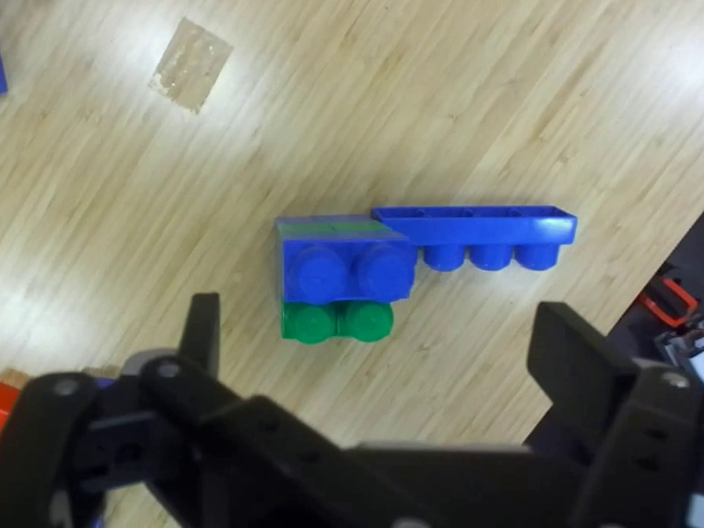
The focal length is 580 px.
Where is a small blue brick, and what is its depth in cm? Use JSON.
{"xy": [337, 265], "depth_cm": 26.5}
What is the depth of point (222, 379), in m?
0.414
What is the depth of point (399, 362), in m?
0.418
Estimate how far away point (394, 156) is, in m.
0.392
